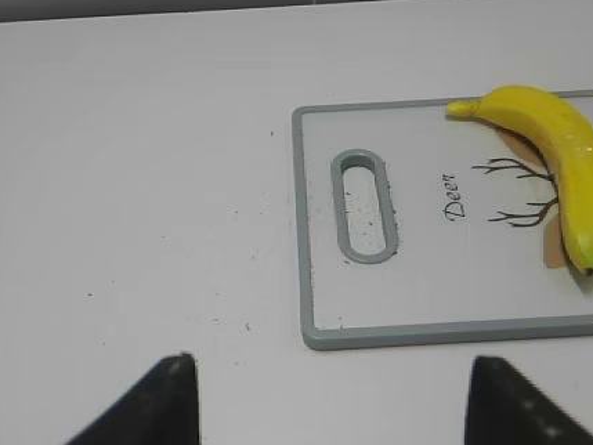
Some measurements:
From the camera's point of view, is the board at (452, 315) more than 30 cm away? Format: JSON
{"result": true}
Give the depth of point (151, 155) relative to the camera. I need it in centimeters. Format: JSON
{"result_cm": 54.4}
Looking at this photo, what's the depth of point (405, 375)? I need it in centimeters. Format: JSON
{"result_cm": 40.0}
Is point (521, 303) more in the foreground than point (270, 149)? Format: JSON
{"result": true}
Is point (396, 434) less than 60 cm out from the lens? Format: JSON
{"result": true}
